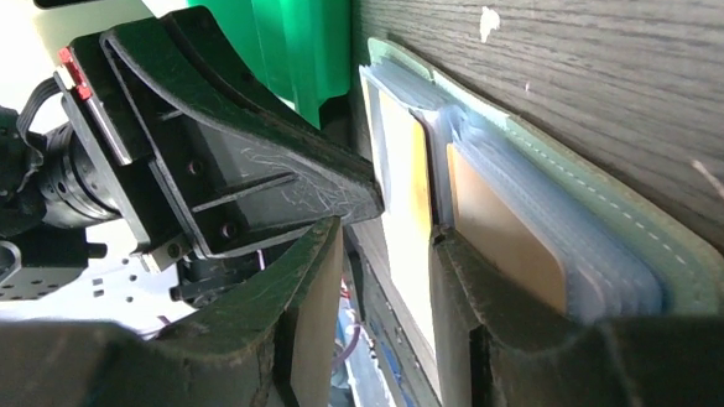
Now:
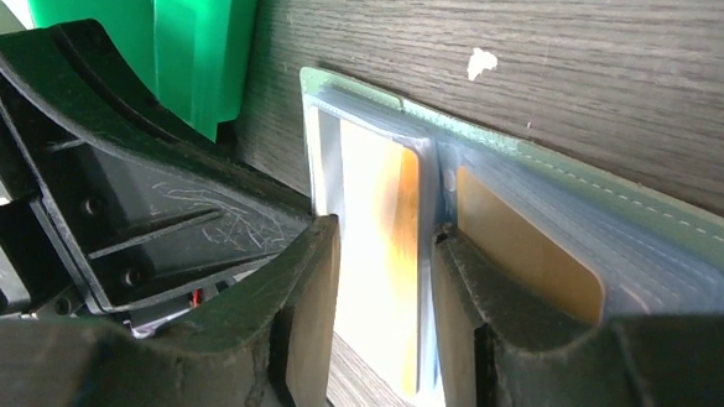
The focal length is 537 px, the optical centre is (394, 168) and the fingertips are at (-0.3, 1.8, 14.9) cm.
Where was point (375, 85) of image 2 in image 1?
[418, 55]
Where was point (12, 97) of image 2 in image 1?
[130, 75]
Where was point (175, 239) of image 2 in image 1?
[261, 198]
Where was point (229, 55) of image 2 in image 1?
[327, 32]
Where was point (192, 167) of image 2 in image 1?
[269, 135]
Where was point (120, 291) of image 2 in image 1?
[219, 241]
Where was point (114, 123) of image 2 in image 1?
[208, 95]
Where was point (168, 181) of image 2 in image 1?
[251, 147]
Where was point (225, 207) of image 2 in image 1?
[297, 171]
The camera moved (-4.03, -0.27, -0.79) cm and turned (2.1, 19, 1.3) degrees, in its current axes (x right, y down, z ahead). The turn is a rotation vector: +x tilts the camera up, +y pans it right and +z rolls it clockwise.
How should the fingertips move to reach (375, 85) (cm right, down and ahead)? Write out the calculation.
In image 1: (418, 55)
Lens distortion: small
Corrected for the turn = (418, 55) rotated by (-2.1, -19, -1.3) degrees = (234, 73)
Shift in x = 234 − 375 = -141 px
Pixels from centre = 234 − 394 = -160 px
Depth = (focal length × move right − pixels from centre × move ahead) / shift = (537 × (-4.03) − (-160) × (-0.79)) / (-141) = (-2164.11 − 126.4) / (-141) = -2290.51 / (-141) = 16.2 cm
Right of the camera = (x − centre x) × depth / focal length = (375 − 394) × 16.2 / 537 = -0.6 cm
Down from the camera = (y − centre y) × depth / focal length = (85 − 168) × 16.2 / 537 = -2.5 cm
Offset = (right, down, depth) − fingertips = (-0.6, -2.5, 16.2) − (-0.3, 1.8, 14.9) = (-0.3, -4.3, 1.3) cm
Would closing now pinch that exact spot? no
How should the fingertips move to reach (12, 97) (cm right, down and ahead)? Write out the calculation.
In image 1: (130, 75)
Lens distortion: small
Corrected for the turn = (130, 75) rotated by (-2.1, -19, -1.3) degrees = (-146, 83)
Shift in x = -146 − 12 = -158 px
Pixels from centre = -146 − 394 = -540 px
Depth = (focal length × move right − pixels from centre × move ahead) / shift = (537 × (-4.03) − (-540) × (-0.79)) / (-158) = (-2164.11 − 426.6) / (-158) = -2590.71 / (-158) = 16.4 cm
Right of the camera = (x − centre x) × depth / focal length = (12 − 394) × 16.4 / 537 = -11.7 cm
Down from the camera = (y − centre y) × depth / focal length = (97 − 168) × 16.4 / 537 = -2.2 cm
Offset = (right, down, depth) − fingertips = (-11.7, -2.2, 16.4) − (-0.3, 1.8, 14.9) = (-11.4, -4.0, 1.5) cm
Would closing now pinch that exact spot? no
